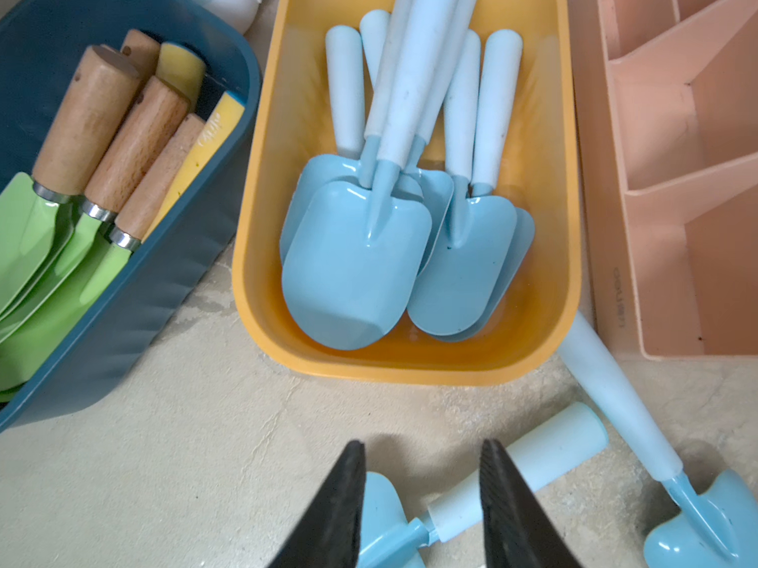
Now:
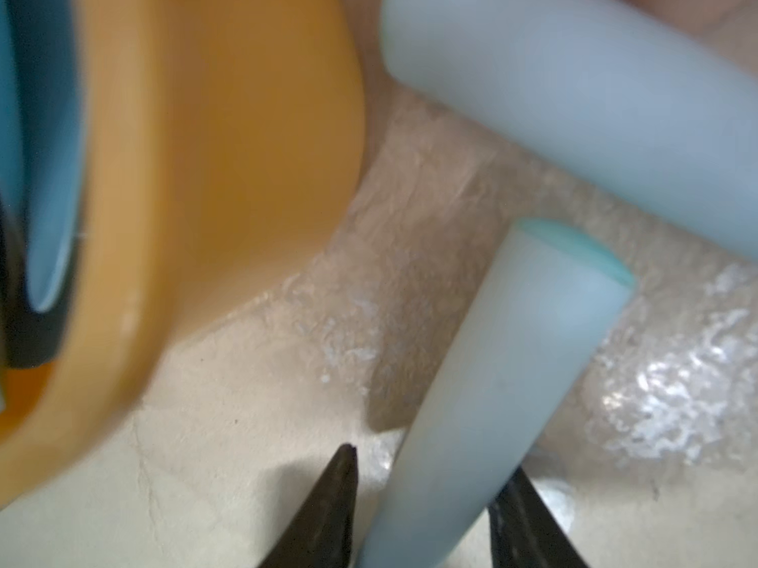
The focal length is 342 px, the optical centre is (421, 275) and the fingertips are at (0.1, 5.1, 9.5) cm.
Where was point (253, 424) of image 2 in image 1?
[379, 420]
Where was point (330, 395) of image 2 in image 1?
[434, 423]
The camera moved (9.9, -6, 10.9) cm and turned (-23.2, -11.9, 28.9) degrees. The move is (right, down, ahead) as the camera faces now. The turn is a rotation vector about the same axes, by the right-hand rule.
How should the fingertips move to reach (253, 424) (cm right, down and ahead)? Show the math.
In image 1: (379, 420)
Lens distortion: small
With the camera's turn undone = (379, 420) rotated by (23.2, 11.9, -28.9) degrees = (486, 264)
Disparity in x = 486 - 253 = 233 px
Pixels from centre = 486 - 421 = 65 px
Depth = (focal length * move right - pixels from centre * move ahead) / disparity = (342 * 9.9 - 65 * 10.9) / 233 = (3385.8 - 708.5) / 233 = 2677.3 / 233 = 11.5 cm
Right of the camera ≈ -5.7 cm
Down from the camera ≈ 4.7 cm
From the fingertips = (right, down, depth) - fingertips = (-5.7, 4.7, 11.5) - (0.1, 5.1, 9.5) = (-5.8, -0.4, 2.0) cm
Would the fingertips close on that exact spot? no
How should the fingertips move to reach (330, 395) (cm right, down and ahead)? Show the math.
In image 1: (434, 423)
Lens distortion: small
With the camera's turn undone = (434, 423) rotated by (23.2, 11.9, -28.9) degrees = (536, 243)
Disparity in x = 536 - 330 = 206 px
Pixels from centre = 536 - 421 = 115 px
Depth = (focal length * move right - pixels from centre * move ahead) / disparity = (342 * 9.9 - 115 * 10.9) / 206 = (3385.8 - 1253.5) / 206 = 2132.3 / 206 = 10.4 cm
Right of the camera ≈ -2.8 cm
Down from the camera ≈ 3.4 cm
From the fingertips = (right, down, depth) - fingertips = (-2.8, 3.4, 10.4) - (0.1, 5.1, 9.5) = (-2.9, -1.7, 0.9) cm
Would the fingertips close on that exact spot? maybe
